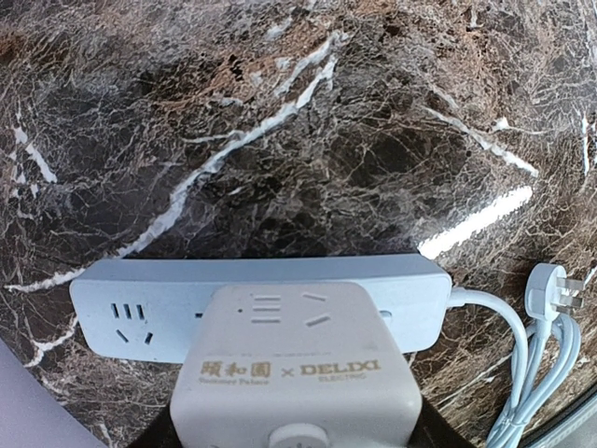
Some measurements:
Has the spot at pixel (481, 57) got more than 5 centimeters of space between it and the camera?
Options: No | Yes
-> Yes
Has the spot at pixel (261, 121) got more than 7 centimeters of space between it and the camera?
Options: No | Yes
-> Yes
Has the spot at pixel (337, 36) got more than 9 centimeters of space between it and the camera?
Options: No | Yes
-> Yes
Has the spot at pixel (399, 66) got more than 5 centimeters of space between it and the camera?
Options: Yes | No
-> Yes
